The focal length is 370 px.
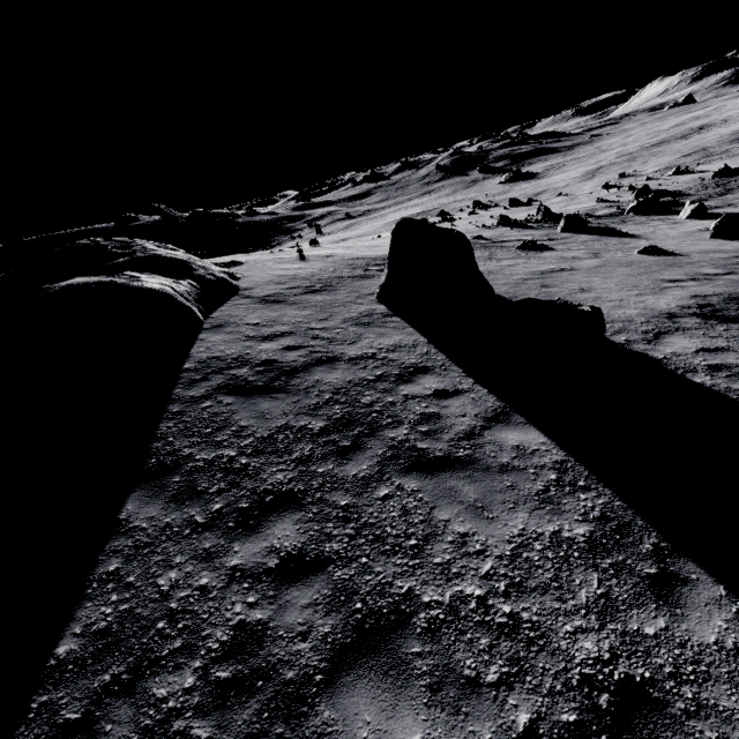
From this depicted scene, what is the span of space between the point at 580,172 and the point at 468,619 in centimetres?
8187

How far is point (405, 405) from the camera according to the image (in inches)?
274

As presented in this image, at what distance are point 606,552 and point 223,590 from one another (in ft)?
14.5

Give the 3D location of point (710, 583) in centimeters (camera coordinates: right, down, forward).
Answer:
(353, 222, 383)

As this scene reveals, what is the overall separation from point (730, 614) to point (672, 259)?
1629 centimetres

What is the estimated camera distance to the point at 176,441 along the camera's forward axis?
255 inches

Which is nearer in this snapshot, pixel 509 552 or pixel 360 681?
pixel 360 681

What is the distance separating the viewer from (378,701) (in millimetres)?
3287

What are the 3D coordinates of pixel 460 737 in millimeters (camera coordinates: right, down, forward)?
(745, 3021, 3035)

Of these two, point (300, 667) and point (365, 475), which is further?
point (365, 475)

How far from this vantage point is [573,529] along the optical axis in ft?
14.8

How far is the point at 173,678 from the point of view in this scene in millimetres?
3582

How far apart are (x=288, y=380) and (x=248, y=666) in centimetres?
519

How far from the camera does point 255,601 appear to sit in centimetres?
413

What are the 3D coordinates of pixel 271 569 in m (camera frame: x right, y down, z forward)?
(-1.17, 2.39, 4.41)

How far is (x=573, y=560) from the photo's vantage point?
4.17 meters

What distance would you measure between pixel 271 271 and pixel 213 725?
16.3m

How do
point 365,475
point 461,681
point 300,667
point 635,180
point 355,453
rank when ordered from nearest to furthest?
point 461,681, point 300,667, point 365,475, point 355,453, point 635,180

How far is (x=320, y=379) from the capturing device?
7984 millimetres

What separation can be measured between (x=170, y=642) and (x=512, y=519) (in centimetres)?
409

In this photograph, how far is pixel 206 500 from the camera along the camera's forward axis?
5.35 m

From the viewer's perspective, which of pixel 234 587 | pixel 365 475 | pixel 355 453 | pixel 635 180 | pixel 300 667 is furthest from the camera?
pixel 635 180

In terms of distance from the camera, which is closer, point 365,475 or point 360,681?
point 360,681
